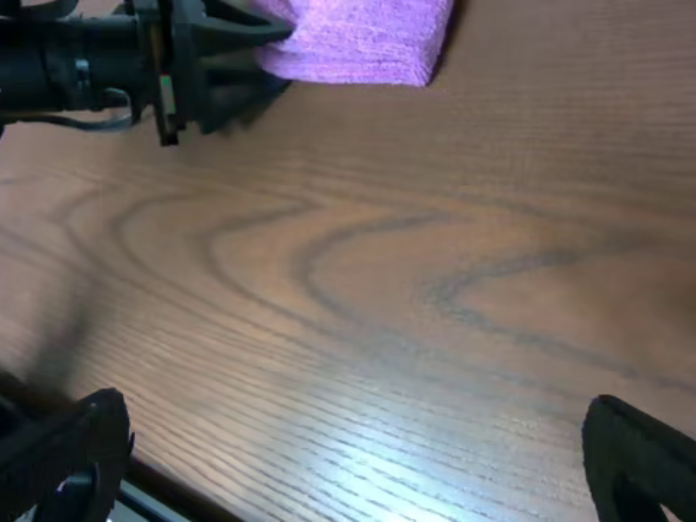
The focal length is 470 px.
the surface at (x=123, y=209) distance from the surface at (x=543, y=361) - 35.9 centimetres.
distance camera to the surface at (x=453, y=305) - 25.5 centimetres.
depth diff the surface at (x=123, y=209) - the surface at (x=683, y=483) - 34.7 centimetres.
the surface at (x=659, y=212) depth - 22.0 centimetres.
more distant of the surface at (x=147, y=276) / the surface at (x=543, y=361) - The surface at (x=147, y=276).
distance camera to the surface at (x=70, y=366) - 39.2 centimetres.
